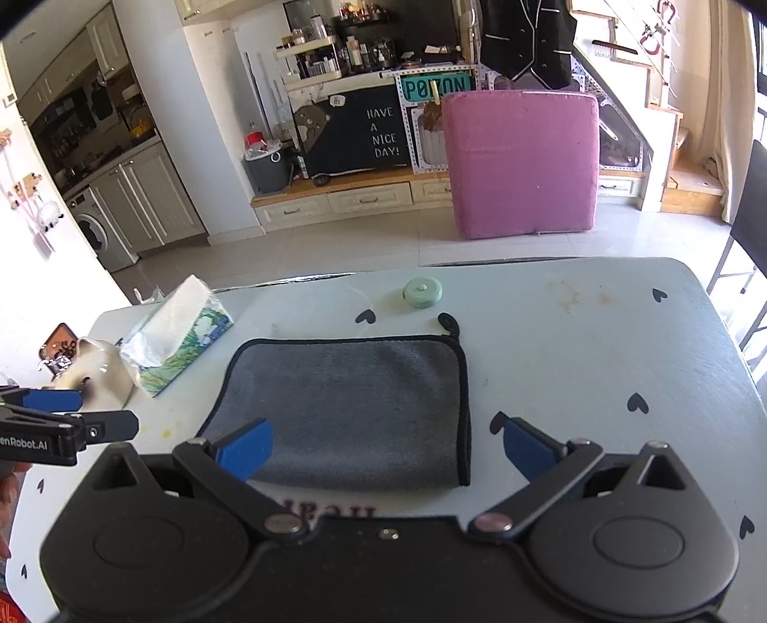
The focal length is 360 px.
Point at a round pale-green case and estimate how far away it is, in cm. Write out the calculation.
Location: (422, 292)
Edges: (402, 292), (442, 292)
Size in the image = 442 - 402 = 40 px
Physical size ≈ 5.3 cm
Depth = focal length * physical size / size in the image = 360 * 5.3 / 40 = 47.7 cm
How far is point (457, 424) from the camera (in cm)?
32.7
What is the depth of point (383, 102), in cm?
157.5
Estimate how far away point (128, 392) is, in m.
0.454
